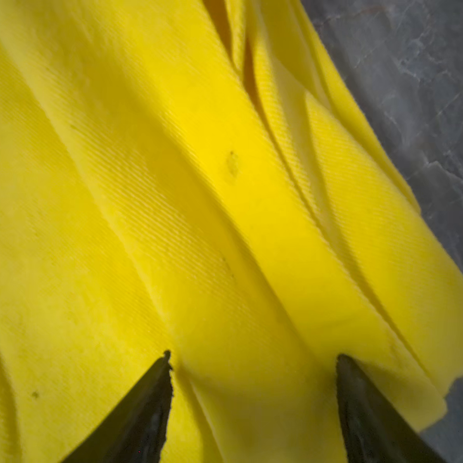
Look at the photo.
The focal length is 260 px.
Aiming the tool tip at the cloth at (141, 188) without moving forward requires 3.9 cm to the left and 5.8 cm up.
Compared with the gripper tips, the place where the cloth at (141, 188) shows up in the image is higher.
